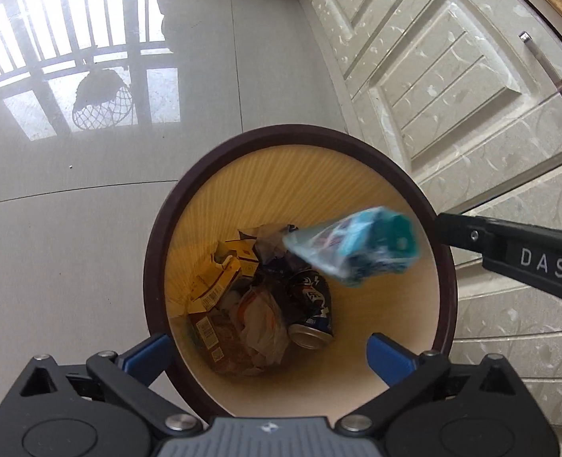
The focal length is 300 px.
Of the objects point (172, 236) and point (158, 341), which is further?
point (172, 236)

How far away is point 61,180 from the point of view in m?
0.403

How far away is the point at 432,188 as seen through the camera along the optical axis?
361 millimetres

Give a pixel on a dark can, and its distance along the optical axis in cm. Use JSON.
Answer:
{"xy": [311, 309], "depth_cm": 35.4}

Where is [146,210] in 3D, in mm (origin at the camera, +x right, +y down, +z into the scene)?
(-209, -32, 432)

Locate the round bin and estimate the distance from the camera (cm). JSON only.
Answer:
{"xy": [444, 307], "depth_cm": 22.3}

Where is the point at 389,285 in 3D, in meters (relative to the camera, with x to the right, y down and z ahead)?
(0.115, 0.058, 0.296)

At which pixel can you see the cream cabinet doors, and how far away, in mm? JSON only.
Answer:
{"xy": [448, 96], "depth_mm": 312}

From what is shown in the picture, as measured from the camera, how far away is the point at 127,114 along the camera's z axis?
478mm

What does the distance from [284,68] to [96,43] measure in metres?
0.467

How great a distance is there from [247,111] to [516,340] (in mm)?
565

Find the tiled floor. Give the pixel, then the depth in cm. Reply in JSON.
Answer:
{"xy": [51, 255], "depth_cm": 36.2}

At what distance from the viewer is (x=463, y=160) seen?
0.305 m

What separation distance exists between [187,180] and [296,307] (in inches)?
9.49

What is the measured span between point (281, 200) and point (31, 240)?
0.406 m

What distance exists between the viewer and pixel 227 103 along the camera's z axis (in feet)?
1.784

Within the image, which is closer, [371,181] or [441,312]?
[441,312]

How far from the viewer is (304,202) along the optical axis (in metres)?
0.330

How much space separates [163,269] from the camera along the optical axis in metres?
0.171

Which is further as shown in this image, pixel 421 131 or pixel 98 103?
pixel 98 103

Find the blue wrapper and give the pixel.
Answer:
(353,247)

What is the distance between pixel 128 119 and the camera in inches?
18.71
